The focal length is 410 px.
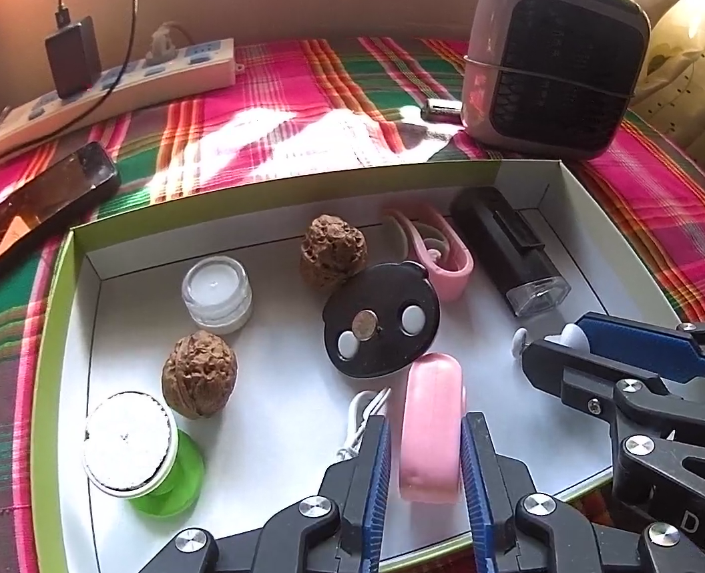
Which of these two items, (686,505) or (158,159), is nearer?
(686,505)

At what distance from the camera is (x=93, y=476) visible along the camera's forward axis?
0.092 m

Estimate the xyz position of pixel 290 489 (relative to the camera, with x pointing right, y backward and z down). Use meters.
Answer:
(-0.023, -0.124, 0.066)

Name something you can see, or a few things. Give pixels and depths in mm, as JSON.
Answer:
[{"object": "small jar", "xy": [217, 292], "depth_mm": 151}, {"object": "pink oblong case", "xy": [430, 436], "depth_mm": 111}, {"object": "black disc", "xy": [380, 319], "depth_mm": 142}, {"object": "green-based cap", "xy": [130, 456], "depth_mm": 97}, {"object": "pink clip", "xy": [440, 259], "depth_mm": 172}]

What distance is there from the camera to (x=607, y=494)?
4.66 inches

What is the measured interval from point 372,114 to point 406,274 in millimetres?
186

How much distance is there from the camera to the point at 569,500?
0.291 feet

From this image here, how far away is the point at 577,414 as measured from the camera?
14.0cm

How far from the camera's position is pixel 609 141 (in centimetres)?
23.6

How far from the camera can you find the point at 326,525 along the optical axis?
0.073 m

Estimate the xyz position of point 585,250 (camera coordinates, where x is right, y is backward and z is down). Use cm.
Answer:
(11.5, -18.2, -2.0)

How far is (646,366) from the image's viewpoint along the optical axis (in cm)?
12.0

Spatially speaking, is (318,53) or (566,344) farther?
(318,53)

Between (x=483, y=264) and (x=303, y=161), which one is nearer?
(x=483, y=264)

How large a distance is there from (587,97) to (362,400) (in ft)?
0.748

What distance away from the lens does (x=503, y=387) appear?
14.9 centimetres

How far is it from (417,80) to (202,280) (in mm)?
280

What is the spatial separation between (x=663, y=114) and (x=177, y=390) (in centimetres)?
76.2
